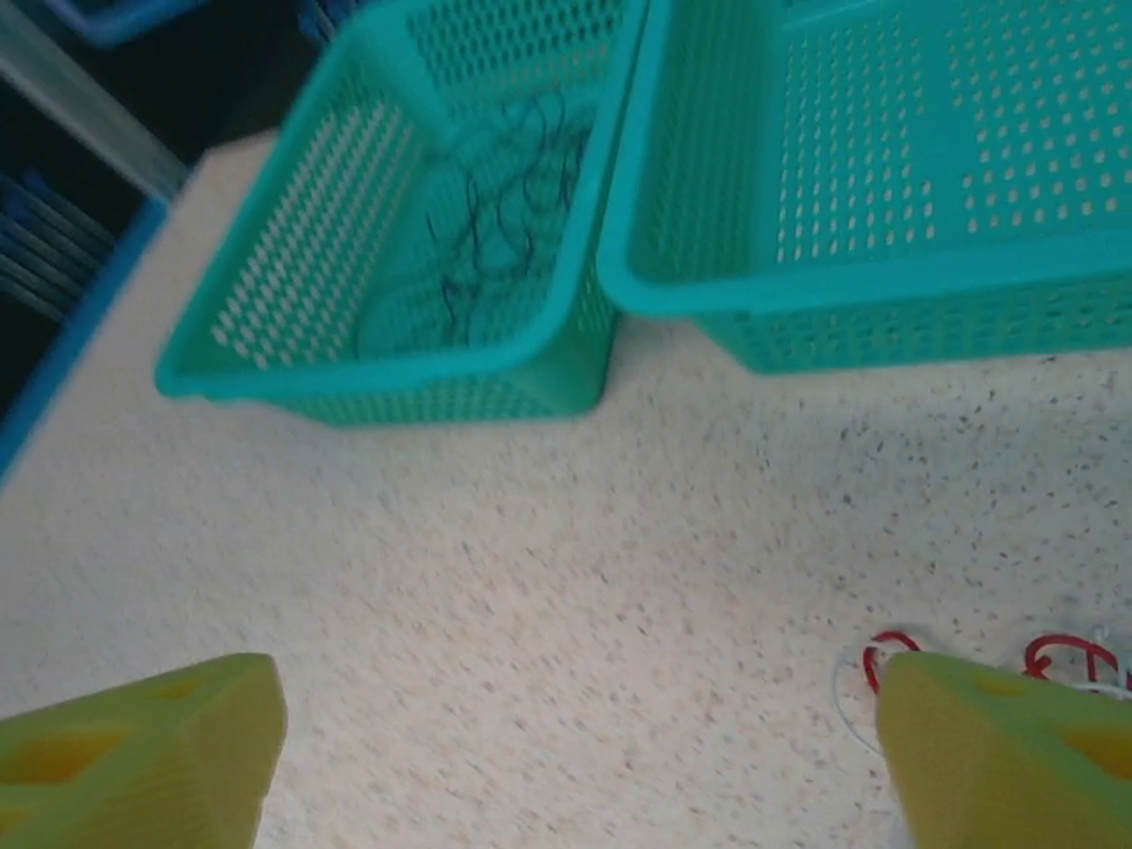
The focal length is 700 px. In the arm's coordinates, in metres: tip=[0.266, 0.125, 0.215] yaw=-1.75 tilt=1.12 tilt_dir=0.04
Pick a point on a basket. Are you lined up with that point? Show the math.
Basket: at (906, 193)
Where the gripper would land if lowered straight down: (813, 824)
Error right in the image ≈ 0.105 m
Error up in the image ≈ 0.278 m
Image right, in the arm's axes = (cos(yaw), sin(yaw)) = (cos(-1.75), sin(-1.75)) = (-0.178, -0.984)
Image up, in the arm's axes = (-sin(yaw), cos(yaw)) = (0.984, -0.178)
Move = error right × image right + error up × image up = 0.105 × (-0.178, -0.984) + 0.278 × (0.984, -0.178) = (0.255, -0.153) m
Target = tip + move = (0.266, 0.125) + (0.255, -0.153) = (0.521, -0.028) m
Length of the move = √(0.255² + (-0.153)²) = 0.297 m
Lined up (within 0.02 m)? 0.297 ≥ 0.02, so no
